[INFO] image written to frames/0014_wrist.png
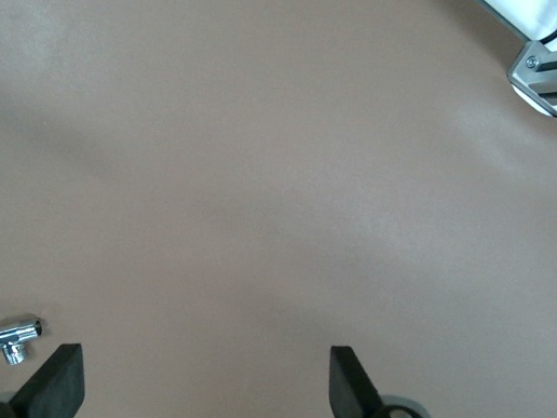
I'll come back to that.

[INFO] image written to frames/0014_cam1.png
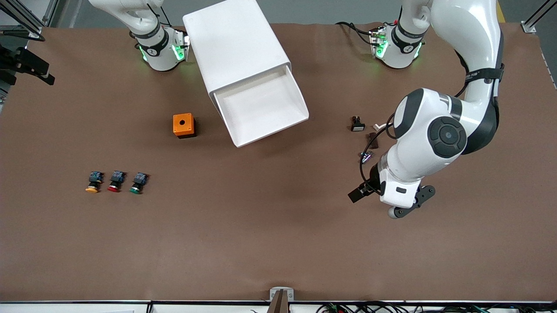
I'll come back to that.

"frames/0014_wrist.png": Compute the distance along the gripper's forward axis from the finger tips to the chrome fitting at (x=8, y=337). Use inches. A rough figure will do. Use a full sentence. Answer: Projected onto the approach axis, the distance from the fingertips to the chrome fitting at (x=8, y=337) comes to 9 inches.
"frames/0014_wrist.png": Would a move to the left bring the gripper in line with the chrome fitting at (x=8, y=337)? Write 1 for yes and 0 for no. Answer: 1
